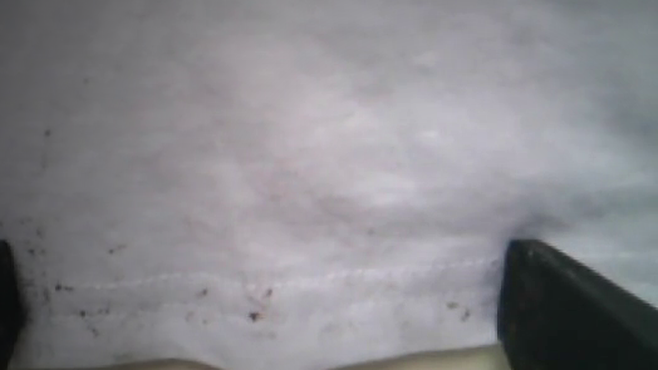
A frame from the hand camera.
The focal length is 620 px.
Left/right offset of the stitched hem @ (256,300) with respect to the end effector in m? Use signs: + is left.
+0.001
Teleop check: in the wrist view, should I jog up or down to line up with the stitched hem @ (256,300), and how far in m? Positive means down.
+0.005
